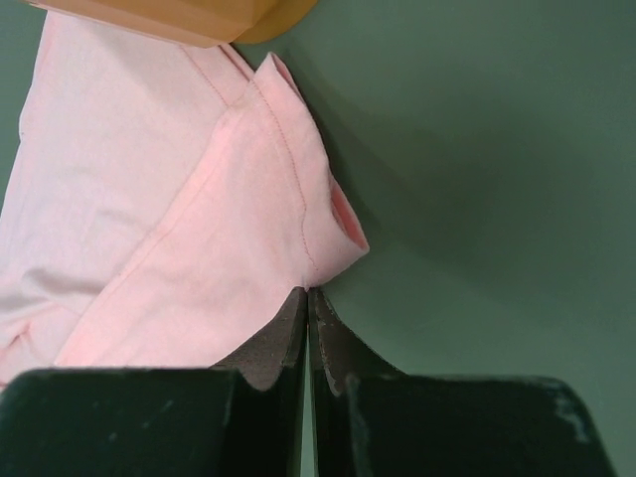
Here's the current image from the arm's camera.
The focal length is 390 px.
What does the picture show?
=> A dark two-fingered gripper is at the edge of a pale pink piece of clothing lying on a green surface, with a tan object at the top of the view.
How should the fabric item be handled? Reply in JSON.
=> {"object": "pink fabric garment", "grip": "pinch the edge gently between the fingertips", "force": "light", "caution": "lift slowly and avoid snagging or stretching the cloth"}
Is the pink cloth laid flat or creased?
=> Partly folded and creased
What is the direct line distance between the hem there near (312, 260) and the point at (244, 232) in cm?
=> Somewhere around 5.1 centimeters.
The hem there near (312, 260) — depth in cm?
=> I'd say 17.2 centimeters.
